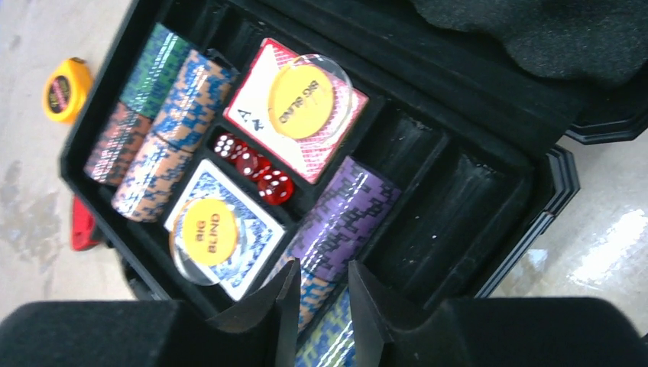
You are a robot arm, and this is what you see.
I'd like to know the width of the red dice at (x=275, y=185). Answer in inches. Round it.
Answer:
approx. 1 inch
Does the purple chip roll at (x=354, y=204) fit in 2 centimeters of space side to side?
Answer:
no
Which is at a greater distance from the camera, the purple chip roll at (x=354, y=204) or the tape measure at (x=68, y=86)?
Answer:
the tape measure
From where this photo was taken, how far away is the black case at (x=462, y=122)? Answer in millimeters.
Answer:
approx. 169 millimeters
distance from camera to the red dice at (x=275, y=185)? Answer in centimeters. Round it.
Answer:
approx. 23 centimeters
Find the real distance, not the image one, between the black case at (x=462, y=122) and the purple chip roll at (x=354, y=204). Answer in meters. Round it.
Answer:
approx. 0.07 meters
